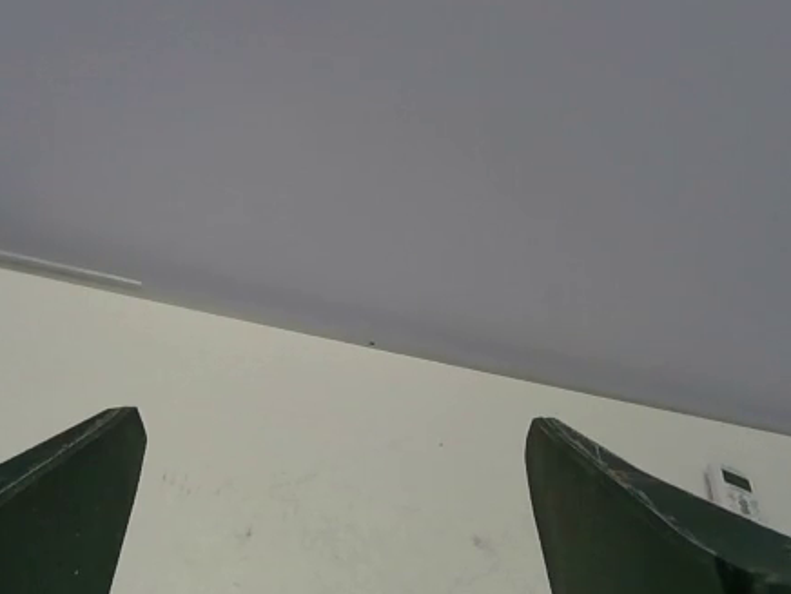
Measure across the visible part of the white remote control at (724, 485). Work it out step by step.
Real size: about 5.9 cm
Endpoints: (705, 476), (757, 502)
Size in the image = sqrt((757 - 705)^2 + (502 - 476)^2) = 58 px
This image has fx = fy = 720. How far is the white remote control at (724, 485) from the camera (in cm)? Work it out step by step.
Distance = focal length * real size / size in the image = 720 * 5.9 / 58 = 73.2 cm
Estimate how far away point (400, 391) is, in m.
0.730
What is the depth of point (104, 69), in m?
0.625
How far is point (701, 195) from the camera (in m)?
0.731
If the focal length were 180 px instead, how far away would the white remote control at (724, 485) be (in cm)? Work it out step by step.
Distance = focal length * real size / size in the image = 180 * 5.9 / 58 = 18.3 cm
